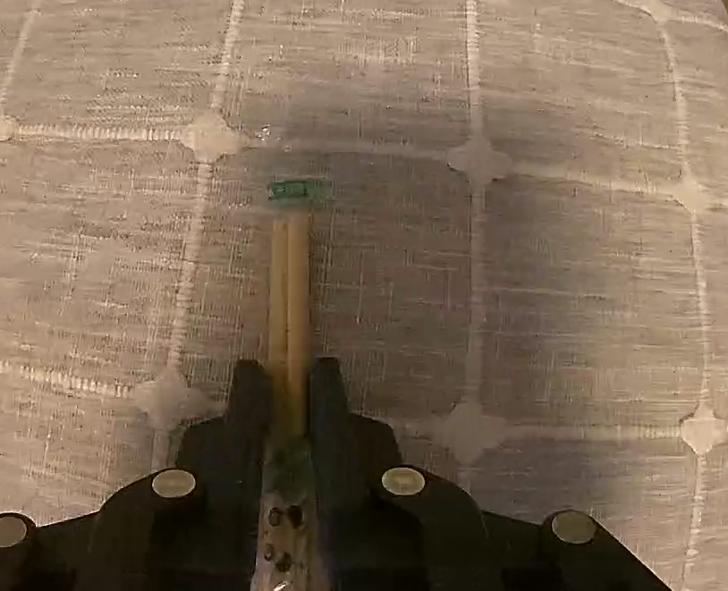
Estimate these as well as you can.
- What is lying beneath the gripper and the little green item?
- A greyish fabric with pale lines is spread out beneath them.
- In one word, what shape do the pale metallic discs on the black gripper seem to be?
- Round
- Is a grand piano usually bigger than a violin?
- Yes, a grand piano is much bigger than a violin.
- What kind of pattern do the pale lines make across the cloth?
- They cross to form a grid of large squares, with pale patches where they meet.
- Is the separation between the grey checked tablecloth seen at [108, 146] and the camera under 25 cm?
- yep
